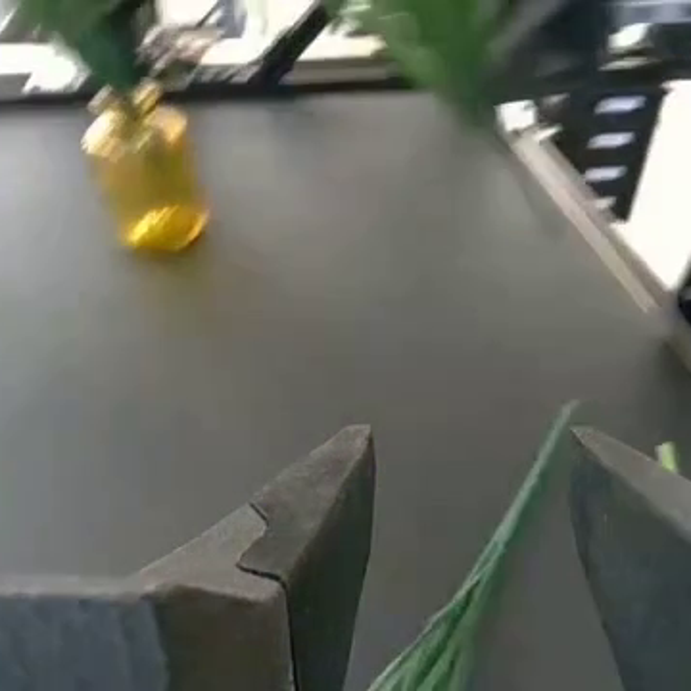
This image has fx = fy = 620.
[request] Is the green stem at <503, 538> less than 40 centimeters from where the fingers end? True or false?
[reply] true
